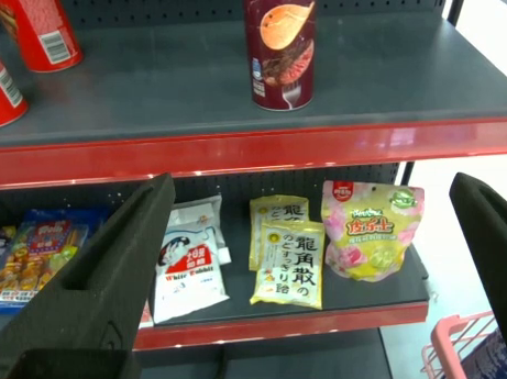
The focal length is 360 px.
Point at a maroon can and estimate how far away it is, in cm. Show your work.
Position in the image: (282, 53)
Opposite edges: (249, 55), (313, 55)
Span in pixels = 313 - 249 = 64 px
Real span ≈ 6.2 cm
Depth = focal length · real span / span in pixels = 360 · 6.2 / 64 = 34.9 cm
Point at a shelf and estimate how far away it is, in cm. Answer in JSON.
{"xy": [262, 143], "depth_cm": 35.7}
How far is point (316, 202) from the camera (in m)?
0.85
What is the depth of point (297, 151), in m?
0.36
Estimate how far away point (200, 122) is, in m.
0.36
